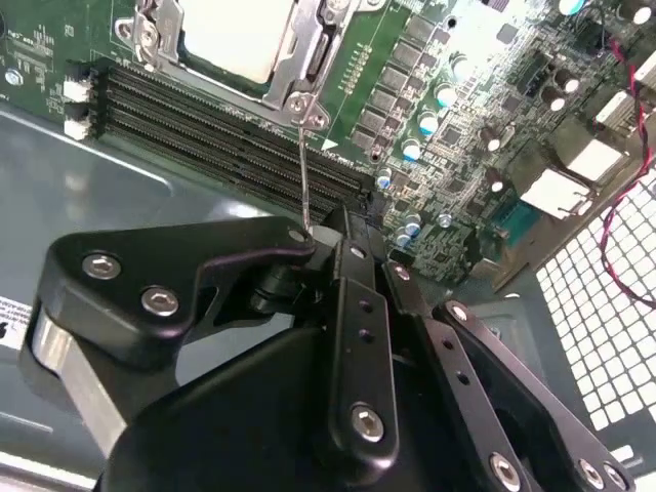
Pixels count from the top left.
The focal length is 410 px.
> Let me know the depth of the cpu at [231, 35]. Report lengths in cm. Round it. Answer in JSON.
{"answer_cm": 17}
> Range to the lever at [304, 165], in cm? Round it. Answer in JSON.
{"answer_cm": 20}
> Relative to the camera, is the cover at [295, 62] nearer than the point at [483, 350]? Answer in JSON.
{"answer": false}
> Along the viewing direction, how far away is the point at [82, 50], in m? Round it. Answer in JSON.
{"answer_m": 0.19}
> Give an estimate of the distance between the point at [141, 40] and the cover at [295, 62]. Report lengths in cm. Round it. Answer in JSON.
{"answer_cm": 7}
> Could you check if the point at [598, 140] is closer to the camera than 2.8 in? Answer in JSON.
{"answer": false}
